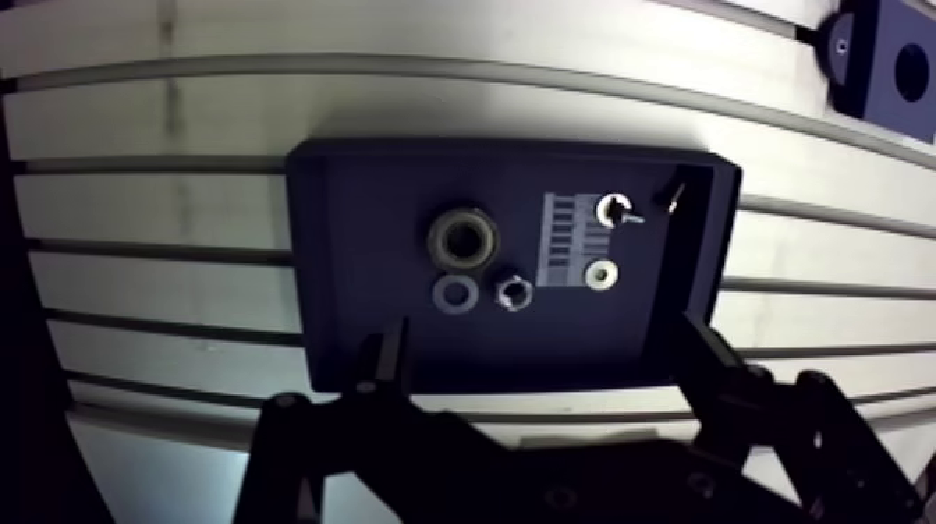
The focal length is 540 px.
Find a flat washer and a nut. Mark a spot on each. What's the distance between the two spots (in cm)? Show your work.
Flat washer: at (453, 296), depth ≈ 27.3 cm
Nut: at (513, 293), depth ≈ 26.7 cm
Difference in the image plane ≈ 3.0 cm
Depth difference = 27.3 - 26.7 = 0.6 cm
Total distance = √(difference in the image plane² + depth difference²) = √(3.0² + 0.6²) = 3.1 cm
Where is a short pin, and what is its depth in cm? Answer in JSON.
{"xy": [674, 197], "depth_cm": 24.6}
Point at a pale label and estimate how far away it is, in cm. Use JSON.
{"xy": [563, 237], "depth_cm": 26.1}
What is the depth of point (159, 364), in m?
0.299
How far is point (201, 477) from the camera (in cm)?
32.5
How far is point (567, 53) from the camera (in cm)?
22.9
